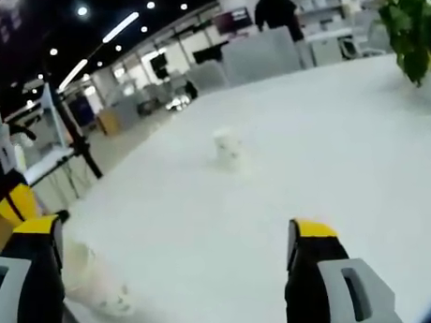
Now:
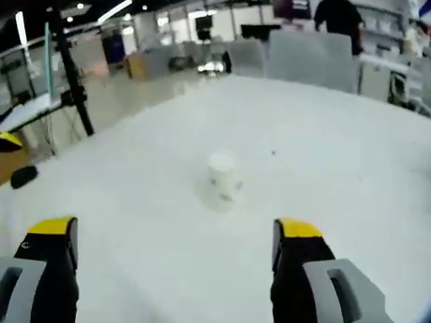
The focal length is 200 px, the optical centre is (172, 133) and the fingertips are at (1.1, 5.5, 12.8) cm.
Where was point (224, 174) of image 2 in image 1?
[228, 137]
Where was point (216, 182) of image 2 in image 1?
[224, 146]
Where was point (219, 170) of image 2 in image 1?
[223, 135]
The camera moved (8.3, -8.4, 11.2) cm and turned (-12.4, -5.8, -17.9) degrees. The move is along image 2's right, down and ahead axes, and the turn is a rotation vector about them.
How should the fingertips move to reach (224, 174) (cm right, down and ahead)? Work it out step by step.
In image 1: (228, 137)
Lens distortion: small
With the camera's turn undone = (228, 137) rotated by (12.4, 5.8, 17.9) degrees = (254, 115)
Parallax in y = 115 - 174 = -59 px
Pixels from centre = 115 - 133 = -18 px
Depth = (focal length · move down - pixels from centre · move ahead) / parallax = (200 · (-8.4) - (-18) · 11.2) / (-59) = (-1680 - (-201.6)) / (-59) = -1478.4 / (-59) = 25.1 cm
Right of the camera ≈ 6.8 cm
Down from the camera ≈ 5.4 cm
Offset = (right, down, depth) - fingertips = (6.8, 5.4, 25.1) - (1.1, 5.5, 12.8) = (5.7, -0.1, 12.3) cm
Would closing now pinch that exact spot? no
